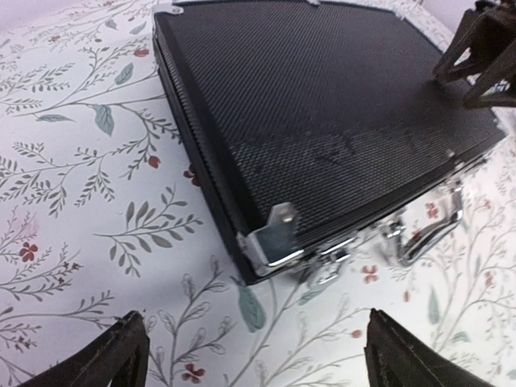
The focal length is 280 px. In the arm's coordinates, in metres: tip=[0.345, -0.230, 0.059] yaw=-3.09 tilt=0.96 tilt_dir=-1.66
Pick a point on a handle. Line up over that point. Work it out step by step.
Handle: pixel (416, 247)
Where the gripper would land: (237, 327)
Offset right in the image ≈ 0.133 m
Offset up in the image ≈ 0.049 m
Image right, in the arm's axes = (cos(yaw), sin(yaw)) = (cos(-3.09), sin(-3.09)) = (-0.999, -0.052)
Image up, in the arm's axes = (-sin(yaw), cos(yaw)) = (0.052, -0.999)
Move = offset right × image right + offset up × image up = 0.133 × (-0.999, -0.052) + 0.049 × (0.052, -0.999) = (-0.130, -0.056) m
Target = tip + move = (0.345, -0.230) + (-0.130, -0.056) = (0.215, -0.286) m
Distance to move = √((-0.130)² + (-0.056)²) = 0.142 m
Lined up to begin with (within 0.02 m)? 0.142 ≥ 0.02, so no
